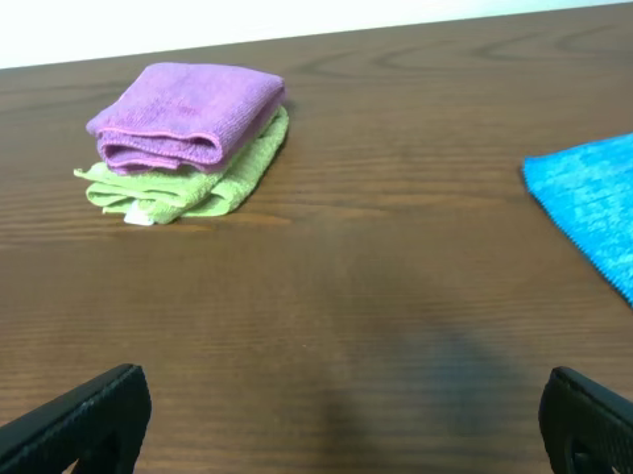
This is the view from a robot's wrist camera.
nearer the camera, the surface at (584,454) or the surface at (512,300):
surface at (584,454)
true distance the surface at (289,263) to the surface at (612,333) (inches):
7.7
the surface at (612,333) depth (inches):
8.9
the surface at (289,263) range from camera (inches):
11.5
